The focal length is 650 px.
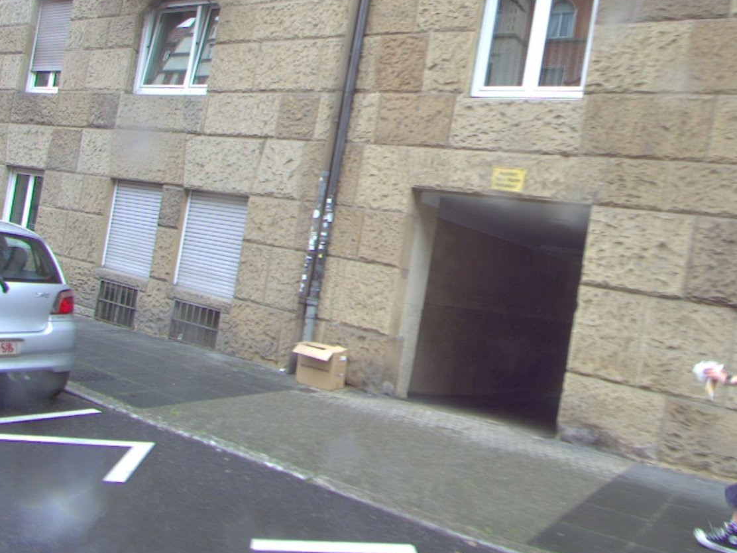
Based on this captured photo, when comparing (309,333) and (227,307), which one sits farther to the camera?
(227,307)

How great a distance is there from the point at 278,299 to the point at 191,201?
95.2 inches

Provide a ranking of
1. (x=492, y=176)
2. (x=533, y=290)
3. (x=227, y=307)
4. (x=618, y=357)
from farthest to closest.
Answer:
(x=533, y=290) → (x=227, y=307) → (x=492, y=176) → (x=618, y=357)

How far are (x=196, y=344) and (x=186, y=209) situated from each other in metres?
1.98

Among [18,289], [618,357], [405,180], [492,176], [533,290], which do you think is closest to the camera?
[18,289]

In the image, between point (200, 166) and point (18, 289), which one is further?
point (200, 166)

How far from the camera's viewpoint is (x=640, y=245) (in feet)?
19.5

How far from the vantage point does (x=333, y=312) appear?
26.7 ft

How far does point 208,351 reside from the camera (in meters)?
9.49

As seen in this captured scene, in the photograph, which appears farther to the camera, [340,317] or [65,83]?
[65,83]

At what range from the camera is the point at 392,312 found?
7.64 meters

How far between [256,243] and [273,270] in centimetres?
52

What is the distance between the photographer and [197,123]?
1003 centimetres

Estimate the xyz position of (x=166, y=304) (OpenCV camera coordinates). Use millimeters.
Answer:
(-2963, 404, 10130)

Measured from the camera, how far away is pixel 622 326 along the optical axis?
5992 millimetres

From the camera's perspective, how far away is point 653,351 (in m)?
5.80

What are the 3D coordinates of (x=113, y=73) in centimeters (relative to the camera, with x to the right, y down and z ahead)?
(-419, -325, 1150)

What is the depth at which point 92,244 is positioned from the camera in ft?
37.4

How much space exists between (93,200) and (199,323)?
3.29 metres

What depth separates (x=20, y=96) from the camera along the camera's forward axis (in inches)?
520

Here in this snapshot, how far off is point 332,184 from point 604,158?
11.0 feet

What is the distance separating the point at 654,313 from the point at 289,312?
4.60 metres

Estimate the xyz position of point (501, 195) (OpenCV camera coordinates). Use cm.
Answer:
(143, -83, 688)
